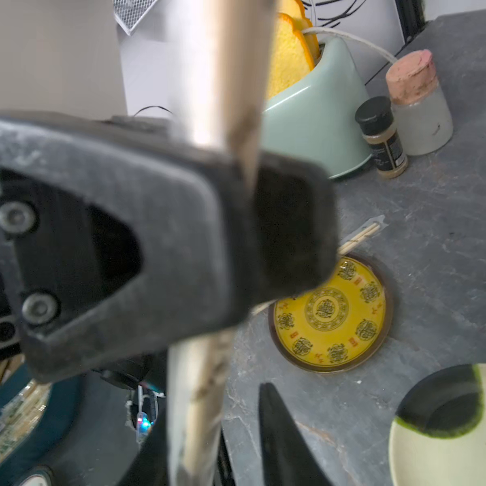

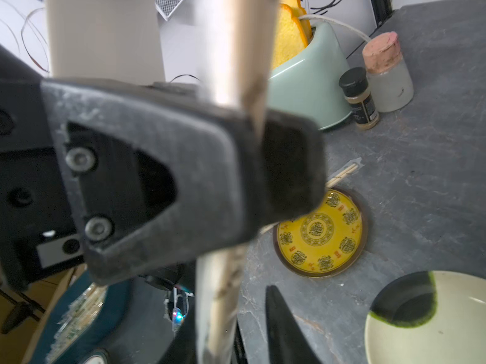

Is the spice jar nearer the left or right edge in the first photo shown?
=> right
